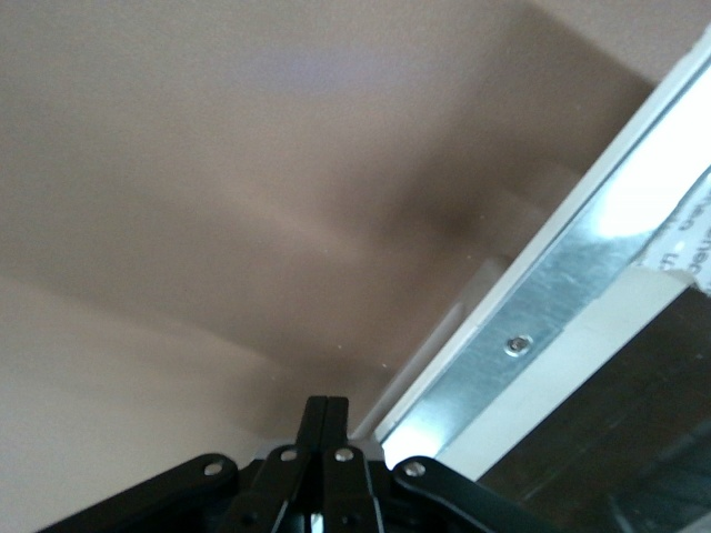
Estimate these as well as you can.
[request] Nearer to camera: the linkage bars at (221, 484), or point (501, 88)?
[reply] The linkage bars at (221, 484) is closer.
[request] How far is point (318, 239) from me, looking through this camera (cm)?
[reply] Estimated at 16.7 cm.
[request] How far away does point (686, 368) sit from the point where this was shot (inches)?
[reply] 6.3 in from the camera.
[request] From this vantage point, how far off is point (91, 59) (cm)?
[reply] Its depth is about 14.3 cm.
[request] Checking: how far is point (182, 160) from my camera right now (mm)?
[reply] The camera is 156 mm from point (182, 160).
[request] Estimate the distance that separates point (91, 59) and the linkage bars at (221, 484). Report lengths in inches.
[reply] 5.6 in
